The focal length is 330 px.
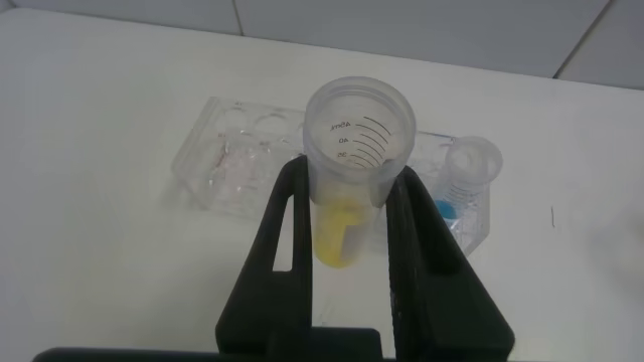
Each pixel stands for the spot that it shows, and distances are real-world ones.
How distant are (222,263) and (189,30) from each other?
36.1 cm

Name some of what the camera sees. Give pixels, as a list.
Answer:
- clear plastic rack (236, 160)

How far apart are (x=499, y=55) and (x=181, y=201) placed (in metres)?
0.394

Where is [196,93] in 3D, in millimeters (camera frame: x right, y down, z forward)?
(-157, -117, 417)

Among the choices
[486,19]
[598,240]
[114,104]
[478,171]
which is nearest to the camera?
[478,171]

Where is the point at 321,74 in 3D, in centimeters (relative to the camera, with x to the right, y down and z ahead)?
(0.2, -13.7, 41.0)

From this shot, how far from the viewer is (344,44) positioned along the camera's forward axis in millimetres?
427

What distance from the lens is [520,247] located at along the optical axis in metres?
0.284

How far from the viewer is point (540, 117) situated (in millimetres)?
358

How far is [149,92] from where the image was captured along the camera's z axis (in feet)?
1.393

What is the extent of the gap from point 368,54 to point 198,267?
1.072 ft

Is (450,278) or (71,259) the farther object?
(71,259)

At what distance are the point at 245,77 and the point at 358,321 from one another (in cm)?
31.9

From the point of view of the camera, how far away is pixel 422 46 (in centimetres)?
39.8

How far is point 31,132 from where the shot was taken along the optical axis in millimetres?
402

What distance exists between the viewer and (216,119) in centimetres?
37.9

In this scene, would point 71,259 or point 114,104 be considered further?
point 114,104

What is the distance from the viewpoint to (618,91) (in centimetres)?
37.1
